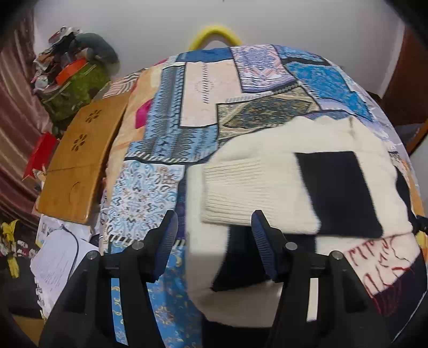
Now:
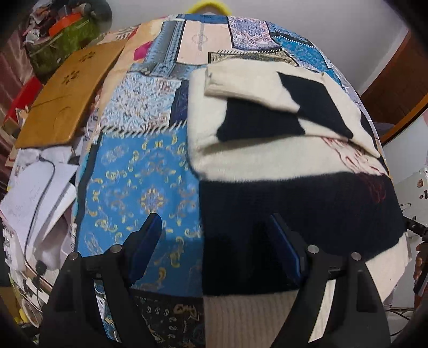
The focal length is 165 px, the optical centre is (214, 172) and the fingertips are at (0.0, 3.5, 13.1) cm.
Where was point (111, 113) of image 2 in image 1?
[115, 219]
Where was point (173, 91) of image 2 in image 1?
[176, 183]
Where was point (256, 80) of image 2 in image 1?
[267, 178]
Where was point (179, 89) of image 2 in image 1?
[181, 183]
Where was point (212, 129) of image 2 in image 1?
[209, 281]
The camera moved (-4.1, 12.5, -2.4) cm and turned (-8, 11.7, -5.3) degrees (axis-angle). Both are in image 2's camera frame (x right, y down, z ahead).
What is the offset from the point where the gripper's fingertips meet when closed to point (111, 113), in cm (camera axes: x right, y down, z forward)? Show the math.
Match in image 1: (115, 219)
Lens distortion: too large to triangulate
Depth: about 21.5 cm
Right of the camera: about -16.5 cm
Down from the camera: about -9.6 cm
From the fingertips = (right, down, depth) - fingertips = (-16.5, -9.6, 21.5) - (0.0, 3.5, 13.1) = (-16.5, -13.1, 8.4) cm
Between the fingers? no
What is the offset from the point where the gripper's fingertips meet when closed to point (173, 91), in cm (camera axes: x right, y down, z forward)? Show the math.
Match in image 1: (176, 183)
Lens distortion: too large to triangulate
Depth: about 26.8 cm
Right of the camera: about -7.5 cm
Down from the camera: about -14.9 cm
From the fingertips = (right, down, depth) - fingertips = (-7.5, -14.9, 26.8) - (0.0, 3.5, 13.1) = (-7.5, -18.4, 13.7) cm
Between the fingers? no
